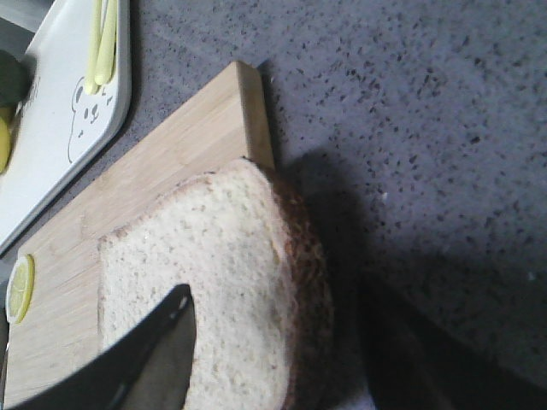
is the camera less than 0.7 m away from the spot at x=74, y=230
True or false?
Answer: True
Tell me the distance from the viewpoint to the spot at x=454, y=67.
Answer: 0.144 m
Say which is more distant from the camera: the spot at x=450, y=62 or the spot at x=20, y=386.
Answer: The spot at x=20, y=386
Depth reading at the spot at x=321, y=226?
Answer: 0.170 m
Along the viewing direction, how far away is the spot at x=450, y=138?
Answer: 0.140 m
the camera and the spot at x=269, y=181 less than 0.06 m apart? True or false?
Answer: False
